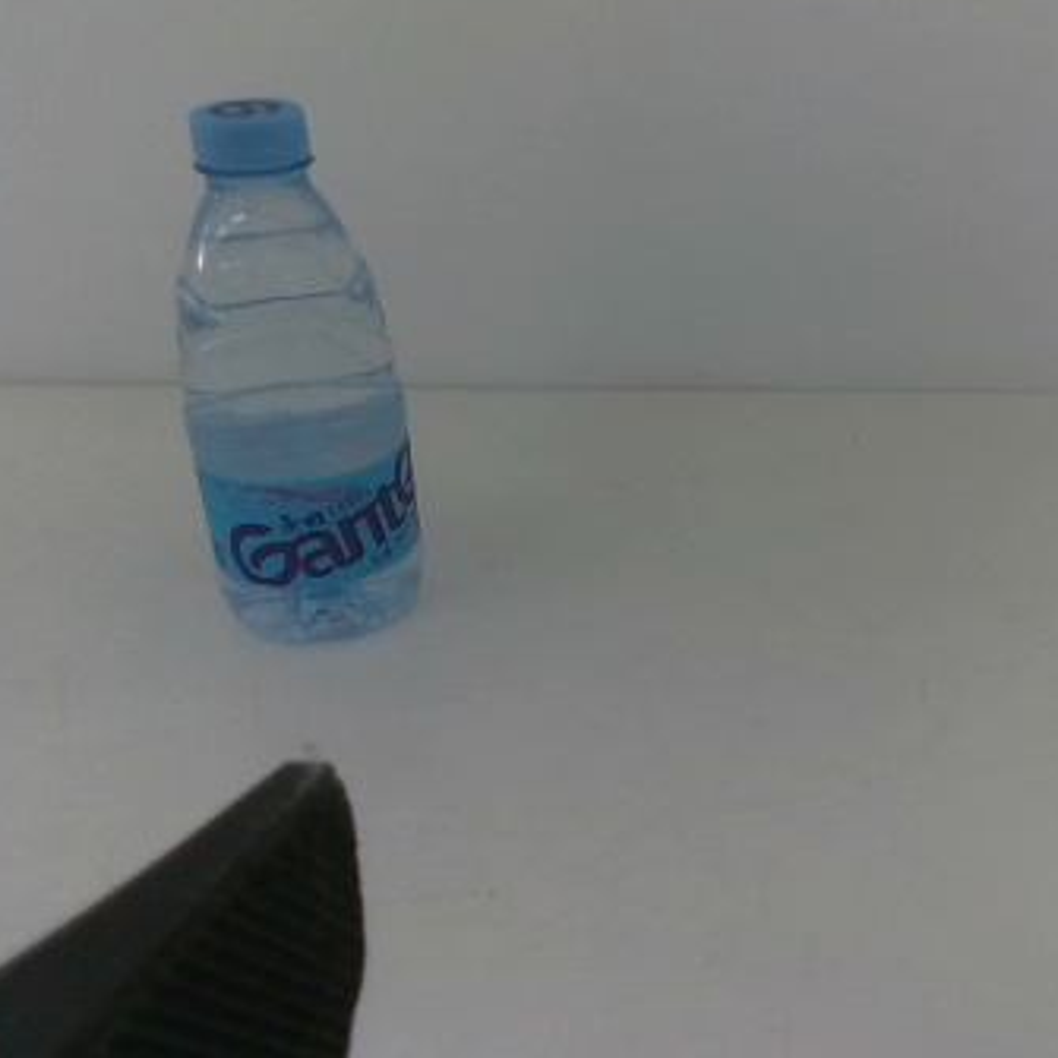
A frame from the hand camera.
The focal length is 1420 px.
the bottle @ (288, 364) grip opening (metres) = 0.06
